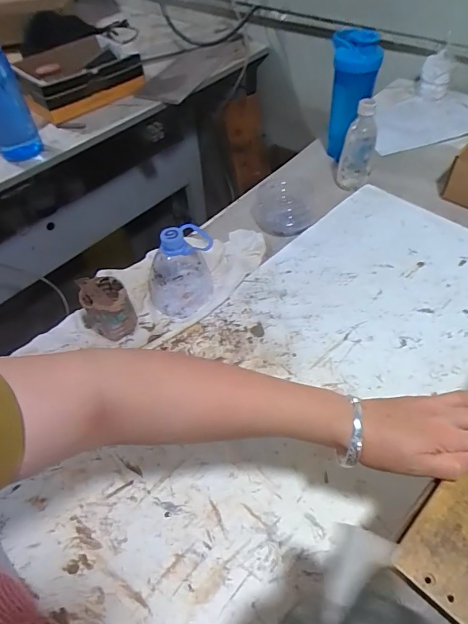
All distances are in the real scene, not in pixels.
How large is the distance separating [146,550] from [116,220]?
1560 mm

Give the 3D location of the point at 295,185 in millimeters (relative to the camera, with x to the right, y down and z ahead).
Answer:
(116, -236, 794)

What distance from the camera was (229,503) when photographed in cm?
46.4

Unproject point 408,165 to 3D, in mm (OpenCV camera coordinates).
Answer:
(368, -307, 894)

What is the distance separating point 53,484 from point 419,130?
102.1cm

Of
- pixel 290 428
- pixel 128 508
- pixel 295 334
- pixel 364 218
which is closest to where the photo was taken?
pixel 290 428

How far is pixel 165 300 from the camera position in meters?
0.676

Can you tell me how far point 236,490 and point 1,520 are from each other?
0.269m

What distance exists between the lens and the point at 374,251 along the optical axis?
2.354ft

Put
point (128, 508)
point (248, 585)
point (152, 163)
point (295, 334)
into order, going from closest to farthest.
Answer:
point (248, 585) → point (128, 508) → point (295, 334) → point (152, 163)

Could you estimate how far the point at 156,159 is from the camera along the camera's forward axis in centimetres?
178.7

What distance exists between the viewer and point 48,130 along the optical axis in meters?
1.183

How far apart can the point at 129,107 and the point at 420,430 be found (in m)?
1.213

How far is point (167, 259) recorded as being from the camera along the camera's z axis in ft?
2.231

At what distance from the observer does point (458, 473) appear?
324 millimetres

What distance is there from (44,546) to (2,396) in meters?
0.284

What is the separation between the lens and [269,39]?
1.401m

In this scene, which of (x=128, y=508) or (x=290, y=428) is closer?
(x=290, y=428)

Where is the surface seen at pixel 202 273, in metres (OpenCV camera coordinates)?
(-0.051, -0.062, 0.680)

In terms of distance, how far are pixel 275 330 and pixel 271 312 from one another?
0.119ft

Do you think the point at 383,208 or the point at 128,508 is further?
the point at 383,208

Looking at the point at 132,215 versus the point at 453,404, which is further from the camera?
the point at 132,215

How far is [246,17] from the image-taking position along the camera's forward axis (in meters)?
1.382
